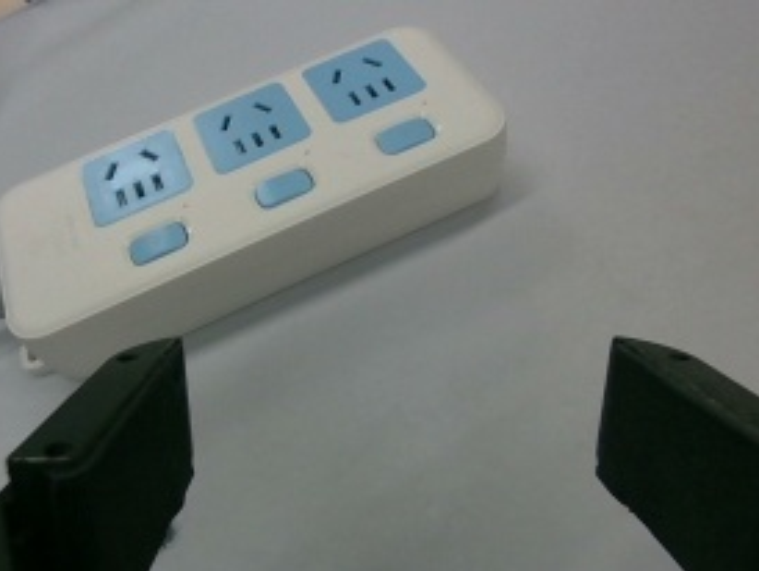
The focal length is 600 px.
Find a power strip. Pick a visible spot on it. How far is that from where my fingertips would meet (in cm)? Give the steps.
Where the fingertips would meet: pixel (400, 373), depth: about 11.4 cm
Power strip: pixel (170, 228), depth: about 18.5 cm
Forward = object depth - fingertip depth = 18.5 - 11.4 = 7.1 cm
Right of the fingertips: about -6.5 cm
Down from the fingertips: about -4.0 cm
Total distance = sqrt(forward^2 + right^2 + down^2) = sqrt(7.1^2 + (-6.5)^2 + (-4.0)^2) = 10.4 cm
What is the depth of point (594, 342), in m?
0.179
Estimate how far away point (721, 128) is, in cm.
21.4
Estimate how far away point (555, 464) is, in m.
0.162
